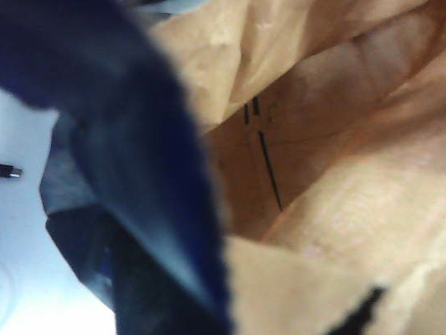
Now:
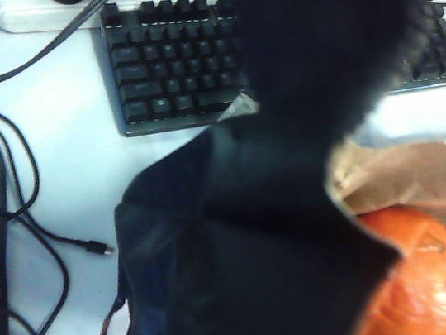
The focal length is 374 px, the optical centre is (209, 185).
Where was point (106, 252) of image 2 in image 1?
[13, 175]
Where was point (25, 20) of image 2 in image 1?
out of view
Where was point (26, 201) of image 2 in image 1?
out of view
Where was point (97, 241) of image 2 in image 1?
[0, 163]
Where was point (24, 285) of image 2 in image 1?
out of view
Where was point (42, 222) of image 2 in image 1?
out of view
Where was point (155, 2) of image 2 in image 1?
out of view
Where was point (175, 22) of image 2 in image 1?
out of view
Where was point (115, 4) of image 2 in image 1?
out of view
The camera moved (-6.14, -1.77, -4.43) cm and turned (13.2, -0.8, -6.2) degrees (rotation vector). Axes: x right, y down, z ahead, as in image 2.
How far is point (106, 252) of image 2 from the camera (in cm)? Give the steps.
Match in image 1: (13, 175)
Lens distortion: small
With the camera's turn undone = (13, 175) rotated by (-13.2, 0.8, 6.2) degrees = (14, 241)
Parallax in x = 14 − 106 = -92 px
Pixels from centre = 14 − 209 = -195 px
Depth = (focal length × move right − pixels from centre × move ahead) / parallax = (374 × (-6.14) − (-195) × (-4.43)) / (-92) = (-2296.36 − 863.85) / (-92) = -3160.21 / (-92) = 34.4 cm
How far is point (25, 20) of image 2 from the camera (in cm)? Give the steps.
Match in image 1: out of view, so can't triangulate
Depth ≈ 37.9 cm
